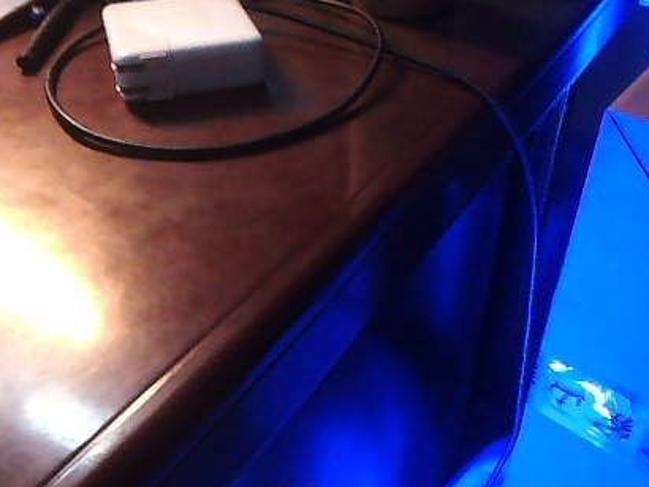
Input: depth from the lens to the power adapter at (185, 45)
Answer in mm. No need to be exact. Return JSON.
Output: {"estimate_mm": 384}
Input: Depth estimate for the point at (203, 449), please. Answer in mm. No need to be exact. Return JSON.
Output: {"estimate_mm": 249}
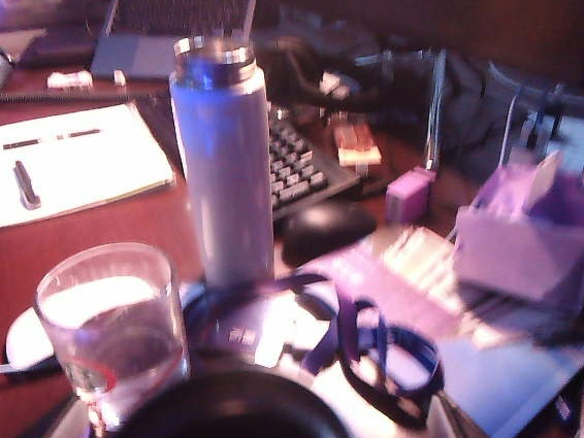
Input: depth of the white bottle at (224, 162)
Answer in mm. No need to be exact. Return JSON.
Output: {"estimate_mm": 339}
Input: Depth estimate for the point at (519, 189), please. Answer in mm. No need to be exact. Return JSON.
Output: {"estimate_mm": 366}
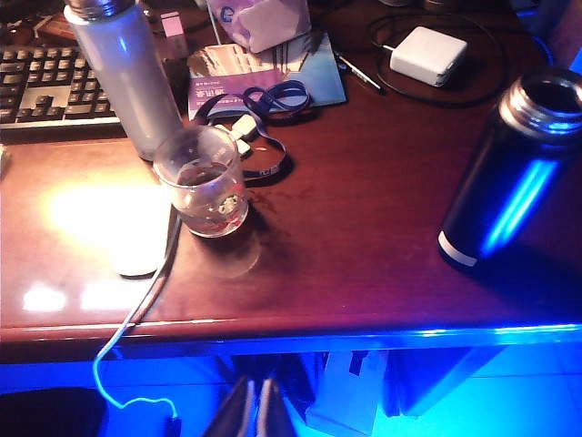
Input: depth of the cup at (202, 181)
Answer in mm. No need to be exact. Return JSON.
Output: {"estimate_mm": 399}
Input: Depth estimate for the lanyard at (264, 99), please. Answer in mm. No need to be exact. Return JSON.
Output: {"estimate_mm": 546}
